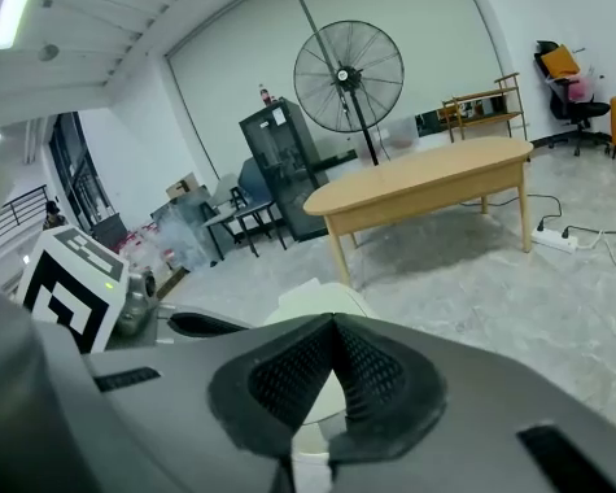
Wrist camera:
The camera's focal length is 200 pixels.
Prompt: At what distance from the camera does the surface at (x=371, y=105) appear?
A: 0.60 meters
B: 1.09 meters
C: 0.32 meters
D: 2.00 meters
Response: B

Prompt: At what distance from the camera does the lid seen at (x=313, y=299) appear?
A: 0.40 meters
B: 0.09 meters
C: 0.19 meters
Response: A

Prompt: At what distance from the camera does the surface at (x=396, y=52) appear?
A: 0.18 meters
B: 0.77 meters
C: 0.37 meters
D: 0.09 meters
Response: B

Prompt: At what distance from the camera does the surface at (x=496, y=82) appear?
A: 1.38 meters
B: 0.92 meters
C: 3.13 meters
D: 2.08 meters
Response: B

